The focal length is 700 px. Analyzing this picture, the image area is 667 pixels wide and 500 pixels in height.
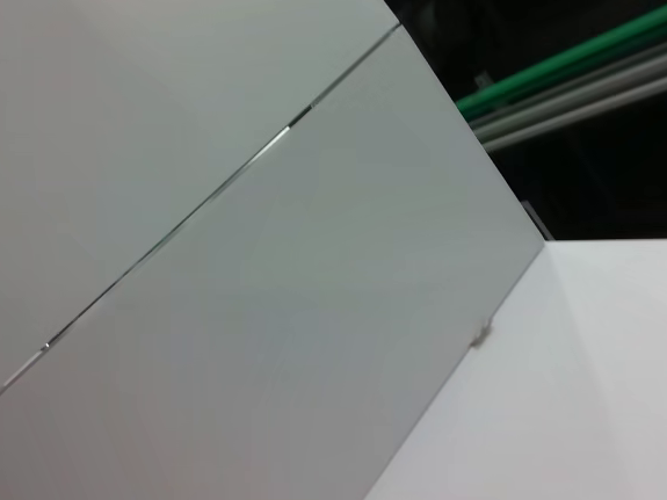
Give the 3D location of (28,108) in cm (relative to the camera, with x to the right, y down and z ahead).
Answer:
(-30.0, -13.9, 69.4)

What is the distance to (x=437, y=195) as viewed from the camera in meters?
0.971

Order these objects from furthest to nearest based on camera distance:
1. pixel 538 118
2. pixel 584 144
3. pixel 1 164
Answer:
1. pixel 584 144
2. pixel 538 118
3. pixel 1 164

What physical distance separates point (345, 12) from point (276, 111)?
0.181 metres

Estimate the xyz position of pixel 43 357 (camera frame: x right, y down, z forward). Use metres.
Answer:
(-0.281, 0.105, 0.685)

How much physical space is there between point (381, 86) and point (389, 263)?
23.7cm

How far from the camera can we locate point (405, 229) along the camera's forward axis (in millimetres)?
935

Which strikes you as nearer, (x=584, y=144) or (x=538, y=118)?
(x=538, y=118)

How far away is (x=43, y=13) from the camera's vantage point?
71.1 cm

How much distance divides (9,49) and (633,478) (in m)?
0.738

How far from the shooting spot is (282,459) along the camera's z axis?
82.0 centimetres

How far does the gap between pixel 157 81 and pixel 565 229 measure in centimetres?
291.4

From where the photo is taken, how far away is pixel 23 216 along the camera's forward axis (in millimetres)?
683

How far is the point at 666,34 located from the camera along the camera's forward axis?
86.28 inches

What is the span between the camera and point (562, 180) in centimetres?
334.9

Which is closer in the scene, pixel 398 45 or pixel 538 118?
pixel 398 45

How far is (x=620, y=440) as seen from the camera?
741 mm

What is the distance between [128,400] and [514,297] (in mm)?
565

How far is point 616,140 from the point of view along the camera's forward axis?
301.9cm

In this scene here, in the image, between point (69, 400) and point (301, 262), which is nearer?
point (69, 400)

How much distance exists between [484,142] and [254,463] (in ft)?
7.449

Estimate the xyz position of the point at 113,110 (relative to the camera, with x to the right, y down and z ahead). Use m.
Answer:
(-0.231, -0.146, 0.738)

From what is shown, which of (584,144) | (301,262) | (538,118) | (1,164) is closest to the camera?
(1,164)
